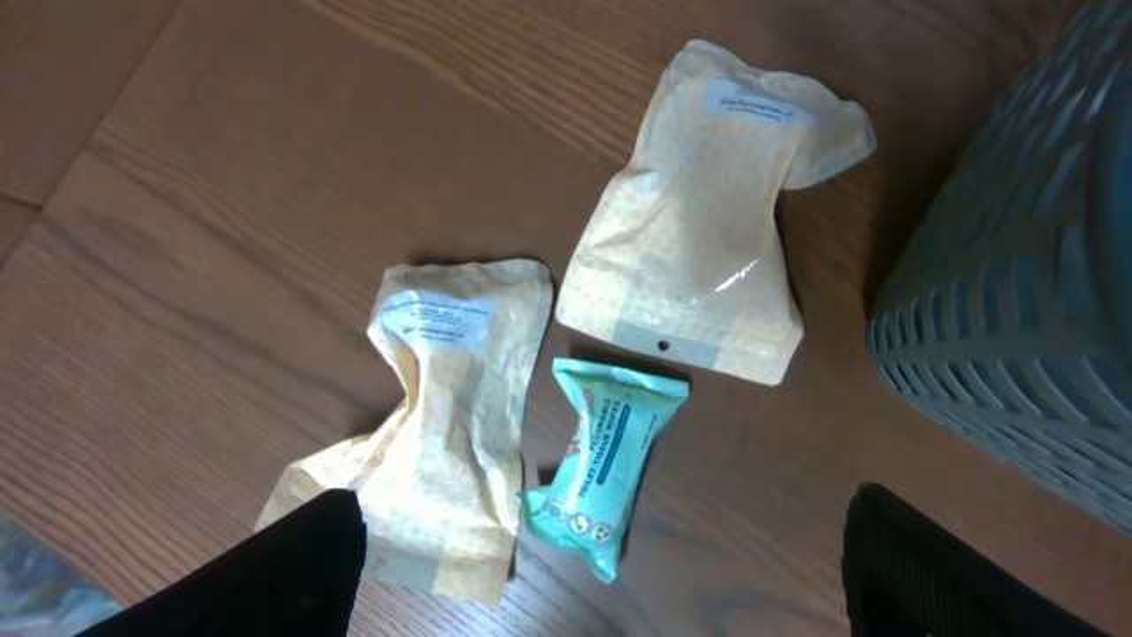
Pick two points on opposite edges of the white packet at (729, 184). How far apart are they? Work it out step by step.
Actual size: about 20.3 cm
Edge pixels: (663, 356), (774, 72)
Size in pixels = sqrt((774 - 663)^2 + (356 - 72)^2) = 305 px
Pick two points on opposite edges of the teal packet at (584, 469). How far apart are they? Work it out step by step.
Actual size: about 11.8 cm
Edge pixels: (555, 545), (625, 368)
Size in pixels = sqrt((625 - 555)^2 + (545 - 368)^2) = 190 px
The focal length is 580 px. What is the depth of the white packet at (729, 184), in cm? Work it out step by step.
Depth = focal length * actual size / size in pixels = 580 * 20.3 / 305 = 38.6 cm
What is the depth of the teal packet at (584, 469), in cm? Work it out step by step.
Depth = focal length * actual size / size in pixels = 580 * 11.8 / 190 = 36.0 cm
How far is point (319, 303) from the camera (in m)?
0.422
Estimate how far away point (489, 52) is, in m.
0.431
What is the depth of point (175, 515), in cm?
41.6
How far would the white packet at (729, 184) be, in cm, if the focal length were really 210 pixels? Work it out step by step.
Depth = focal length * actual size / size in pixels = 210 * 20.3 / 305 = 14.0 cm
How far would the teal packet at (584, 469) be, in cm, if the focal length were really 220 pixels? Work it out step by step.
Depth = focal length * actual size / size in pixels = 220 * 11.8 / 190 = 13.7 cm
